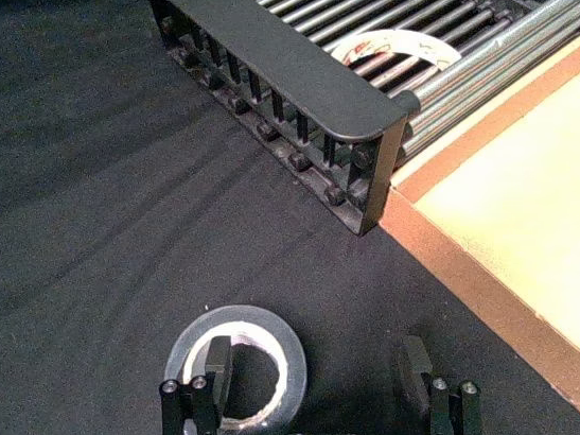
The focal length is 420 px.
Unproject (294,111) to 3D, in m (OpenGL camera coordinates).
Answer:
(0.003, 0.066, -0.263)

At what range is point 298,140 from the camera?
24.2 centimetres

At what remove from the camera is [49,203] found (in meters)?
0.255

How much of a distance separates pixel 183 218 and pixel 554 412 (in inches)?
8.17

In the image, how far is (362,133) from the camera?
154mm

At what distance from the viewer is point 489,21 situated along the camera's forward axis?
1.045 ft

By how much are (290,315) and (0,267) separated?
163 millimetres

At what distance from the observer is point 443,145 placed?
21.0 cm

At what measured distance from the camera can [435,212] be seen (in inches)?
9.20

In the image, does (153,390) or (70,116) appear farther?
(70,116)

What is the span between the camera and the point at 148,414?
188 mm

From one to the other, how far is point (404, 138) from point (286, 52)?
0.065 metres

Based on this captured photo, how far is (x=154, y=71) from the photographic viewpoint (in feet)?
1.037

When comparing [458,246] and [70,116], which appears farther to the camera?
[70,116]

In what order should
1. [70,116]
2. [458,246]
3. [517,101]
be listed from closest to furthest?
[458,246]
[517,101]
[70,116]

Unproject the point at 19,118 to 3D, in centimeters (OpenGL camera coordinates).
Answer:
(-19.0, 7.0, -29.7)

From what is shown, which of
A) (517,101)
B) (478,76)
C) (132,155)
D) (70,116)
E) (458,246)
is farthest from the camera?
(70,116)

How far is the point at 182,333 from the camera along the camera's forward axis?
0.612ft

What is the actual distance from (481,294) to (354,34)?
21.2cm

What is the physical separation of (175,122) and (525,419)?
0.260 meters

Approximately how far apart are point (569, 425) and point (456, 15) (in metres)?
0.281

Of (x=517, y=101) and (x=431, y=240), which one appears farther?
(x=517, y=101)

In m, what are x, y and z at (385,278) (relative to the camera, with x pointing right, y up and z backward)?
(0.050, -0.032, -0.216)
